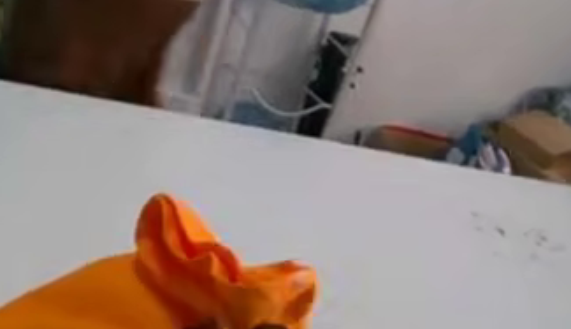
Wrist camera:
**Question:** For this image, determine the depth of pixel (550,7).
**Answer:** roughly 2.27 metres

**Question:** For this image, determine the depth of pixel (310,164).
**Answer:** roughly 0.63 metres

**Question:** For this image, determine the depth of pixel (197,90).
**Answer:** roughly 1.61 metres

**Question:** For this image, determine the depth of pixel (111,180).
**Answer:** roughly 0.46 metres

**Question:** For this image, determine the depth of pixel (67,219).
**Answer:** roughly 0.40 metres

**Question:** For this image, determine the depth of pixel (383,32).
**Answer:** roughly 2.11 metres

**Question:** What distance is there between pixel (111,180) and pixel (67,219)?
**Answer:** roughly 0.07 metres

